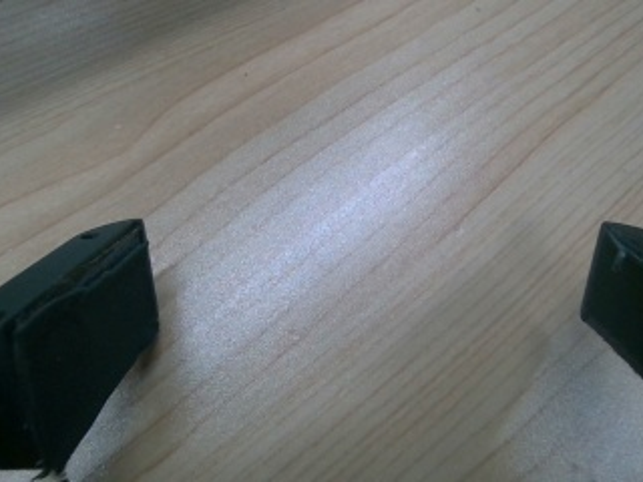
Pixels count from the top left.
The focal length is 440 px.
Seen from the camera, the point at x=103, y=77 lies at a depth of 0.13 m.
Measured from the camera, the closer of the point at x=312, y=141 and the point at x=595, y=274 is the point at x=595, y=274.
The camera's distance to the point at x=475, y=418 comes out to 0.10 m.
